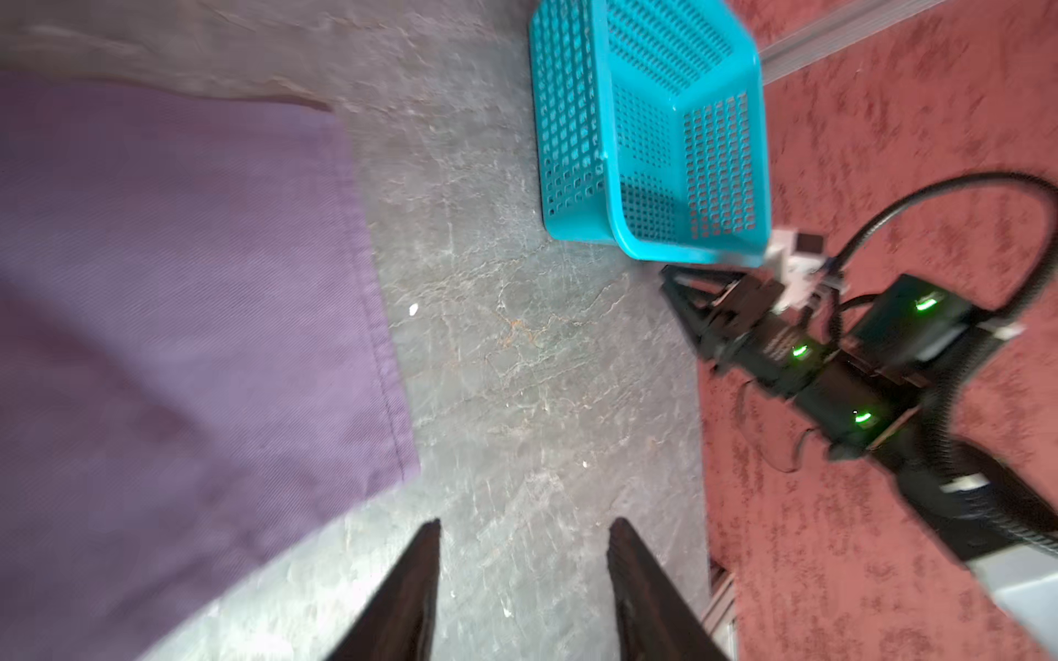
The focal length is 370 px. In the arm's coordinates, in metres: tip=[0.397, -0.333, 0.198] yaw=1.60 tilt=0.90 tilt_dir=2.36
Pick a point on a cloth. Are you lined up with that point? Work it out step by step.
Cloth: pixel (204, 407)
Going straight down, the gripper lands at: (331, 440)
Error right in the picture ≈ -0.060 m
Error up in the picture ≈ 0.023 m
Picture right, in the arm's axes = (cos(yaw), sin(yaw)) = (cos(1.60), sin(1.60)) = (-0.029, 1.000)
Picture up, in the arm's axes = (-sin(yaw), cos(yaw)) = (-1.000, -0.029)
Move = error right · picture right + error up · picture up = -0.060 · (-0.029, 1.000) + 0.023 · (-1.000, -0.029) = (-0.021, -0.061) m
Target = tip + move = (0.397, -0.333) + (-0.021, -0.061) = (0.376, -0.394) m
Distance to move = √((-0.021)² + (-0.061)²) = 0.065 m
Lined up (within 0.02 m)? 0.065 ≥ 0.02, so no
